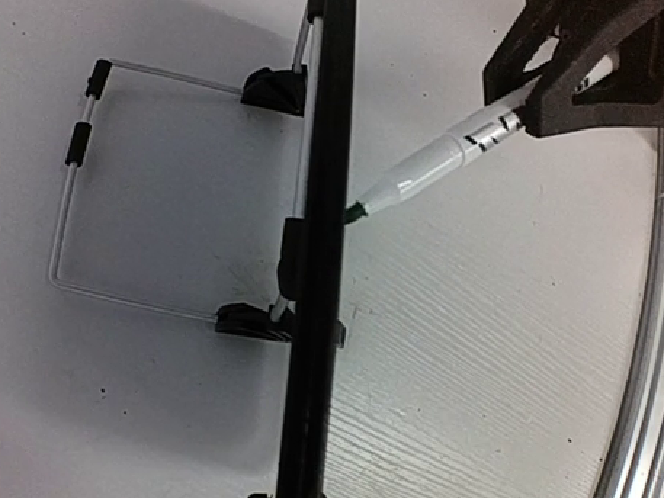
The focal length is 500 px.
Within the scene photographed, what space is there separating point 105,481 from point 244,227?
17.0cm

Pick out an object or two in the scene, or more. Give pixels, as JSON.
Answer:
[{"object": "wire stand", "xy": [71, 209]}]

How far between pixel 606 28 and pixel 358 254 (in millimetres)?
222

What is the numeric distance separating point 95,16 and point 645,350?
20.96 inches

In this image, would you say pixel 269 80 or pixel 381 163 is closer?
pixel 269 80

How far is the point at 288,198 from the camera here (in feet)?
1.03

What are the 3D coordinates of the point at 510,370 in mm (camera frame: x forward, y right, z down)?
(330, 128, 86)

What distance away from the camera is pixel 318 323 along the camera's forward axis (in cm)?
6.7

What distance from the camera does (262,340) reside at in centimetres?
28.0

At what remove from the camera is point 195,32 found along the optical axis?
0.34 m

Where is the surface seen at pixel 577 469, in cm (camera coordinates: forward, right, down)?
(32.5, 19.2, 16.7)

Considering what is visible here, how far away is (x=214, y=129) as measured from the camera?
31.3 cm

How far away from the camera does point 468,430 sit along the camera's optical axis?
0.30 m

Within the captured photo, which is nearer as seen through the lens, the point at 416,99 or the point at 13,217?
the point at 13,217

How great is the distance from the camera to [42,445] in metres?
0.22

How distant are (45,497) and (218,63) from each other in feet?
0.99

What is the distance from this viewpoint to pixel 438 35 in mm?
419

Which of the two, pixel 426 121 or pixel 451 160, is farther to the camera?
pixel 426 121
